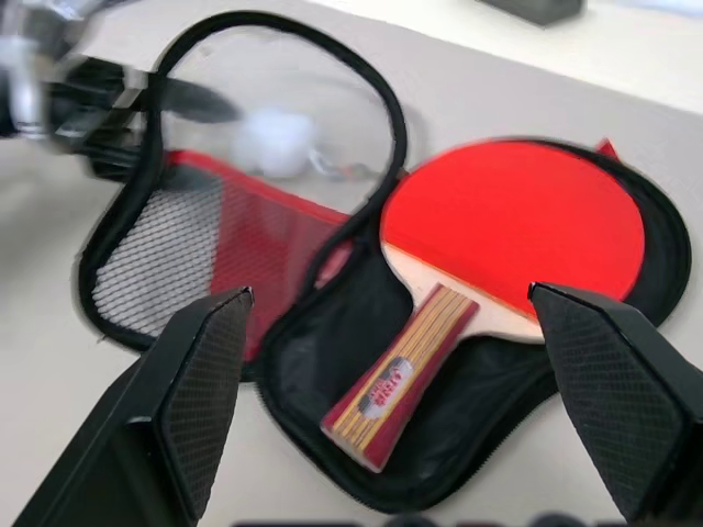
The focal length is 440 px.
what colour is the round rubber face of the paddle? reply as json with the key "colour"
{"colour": "red"}
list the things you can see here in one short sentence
there's a table tennis paddle, an open zip case with a mesh pocket, a fuzzy white thing, and gripper fingers on a pale surface.
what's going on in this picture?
a robot's gripper is held over an open paddle case with a table tennis paddle lying in it, on a pale surface.
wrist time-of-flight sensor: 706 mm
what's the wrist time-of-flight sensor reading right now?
it reads 706 mm
If I'm looking through this camera, how far away is the spot located at (275, 142)? No need to be exact.
12 inches
